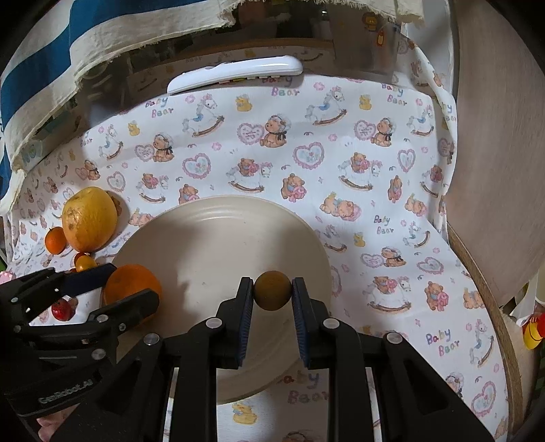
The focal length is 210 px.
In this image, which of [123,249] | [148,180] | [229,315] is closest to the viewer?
[229,315]

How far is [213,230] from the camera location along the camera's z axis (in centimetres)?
20.8

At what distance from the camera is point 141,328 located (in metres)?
0.132

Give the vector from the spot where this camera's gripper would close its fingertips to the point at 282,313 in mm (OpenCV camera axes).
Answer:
(6, 25, 13)

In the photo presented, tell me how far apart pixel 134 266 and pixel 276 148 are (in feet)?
0.606

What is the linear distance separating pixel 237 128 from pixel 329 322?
0.200 m

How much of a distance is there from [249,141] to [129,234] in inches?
7.65

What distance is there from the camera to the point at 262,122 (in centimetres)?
19.9

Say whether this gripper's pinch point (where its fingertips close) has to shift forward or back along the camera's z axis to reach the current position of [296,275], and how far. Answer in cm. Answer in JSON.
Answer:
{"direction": "forward", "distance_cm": 3.2}

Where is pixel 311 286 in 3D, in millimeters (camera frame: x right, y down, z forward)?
(28, 41, 146)

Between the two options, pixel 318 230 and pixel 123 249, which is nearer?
pixel 123 249

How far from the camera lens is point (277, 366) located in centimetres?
10.3

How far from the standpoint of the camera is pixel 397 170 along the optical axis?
0.719 ft

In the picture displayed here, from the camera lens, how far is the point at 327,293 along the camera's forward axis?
0.131 m

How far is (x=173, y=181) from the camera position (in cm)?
24.0

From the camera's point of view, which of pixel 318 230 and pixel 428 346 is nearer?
pixel 428 346

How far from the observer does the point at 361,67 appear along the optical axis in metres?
0.171

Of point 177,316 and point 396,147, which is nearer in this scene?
point 177,316

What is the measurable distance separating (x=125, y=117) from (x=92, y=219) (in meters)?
0.129

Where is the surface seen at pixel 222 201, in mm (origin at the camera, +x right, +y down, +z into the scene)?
(-53, -30, 219)

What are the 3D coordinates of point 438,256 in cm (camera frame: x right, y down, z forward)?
(19.9, 3.2, 19.1)

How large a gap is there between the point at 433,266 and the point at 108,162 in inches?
16.56

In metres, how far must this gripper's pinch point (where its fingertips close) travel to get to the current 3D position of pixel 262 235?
0.075

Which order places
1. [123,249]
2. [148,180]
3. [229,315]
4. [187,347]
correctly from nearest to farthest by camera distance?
[187,347]
[229,315]
[123,249]
[148,180]

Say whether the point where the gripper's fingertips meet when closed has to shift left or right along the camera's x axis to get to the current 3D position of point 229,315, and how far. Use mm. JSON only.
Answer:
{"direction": "left", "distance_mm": 20}

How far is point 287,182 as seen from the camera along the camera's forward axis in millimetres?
246

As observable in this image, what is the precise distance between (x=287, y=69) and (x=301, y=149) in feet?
0.312
